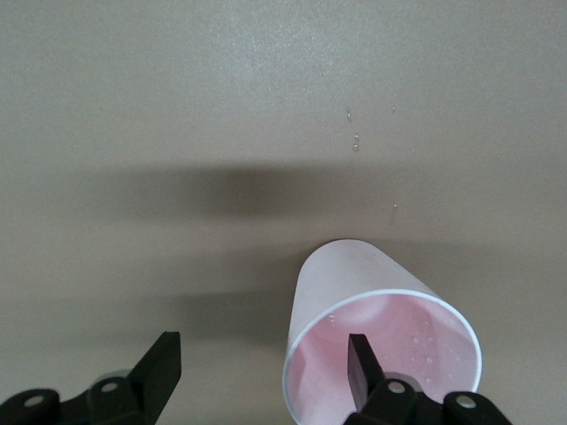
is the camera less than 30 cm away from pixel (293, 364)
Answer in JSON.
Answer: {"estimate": true}
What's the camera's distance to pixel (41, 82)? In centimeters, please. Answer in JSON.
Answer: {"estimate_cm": 17.1}
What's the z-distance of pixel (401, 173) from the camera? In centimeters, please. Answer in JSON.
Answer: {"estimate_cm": 19.0}
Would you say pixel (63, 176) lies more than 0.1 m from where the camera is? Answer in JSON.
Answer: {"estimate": true}
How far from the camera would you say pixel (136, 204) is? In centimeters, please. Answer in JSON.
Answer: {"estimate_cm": 19.0}
